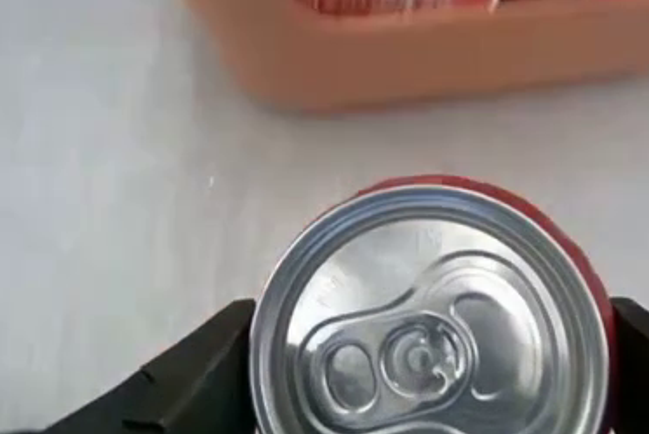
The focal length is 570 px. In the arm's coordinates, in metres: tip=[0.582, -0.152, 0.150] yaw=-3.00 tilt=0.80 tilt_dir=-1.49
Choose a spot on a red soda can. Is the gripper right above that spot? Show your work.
Red soda can: at (428, 368)
Where the gripper would land: (439, 332)
Error right in the image ≈ -0.006 m
Error up in the image ≈ -0.010 m
Image right, in the arm's axes = (cos(yaw), sin(yaw)) = (cos(-3.00), sin(-3.00)) = (-0.990, -0.141)
Image up, in the arm's axes = (-sin(yaw), cos(yaw)) = (0.141, -0.990)
Move = error right * image right + error up * image up = -0.006 * (-0.990, -0.141) + (-0.010) * (0.141, -0.990) = (0.005, 0.011) m
Target = tip + move = (0.582, -0.152) + (0.005, 0.011) = (0.587, -0.141) m
Distance to move = sqrt(0.005^2 + 0.011^2) = 0.012 m
Lined up (within 0.02 m)? 0.012 < 0.02, so yes
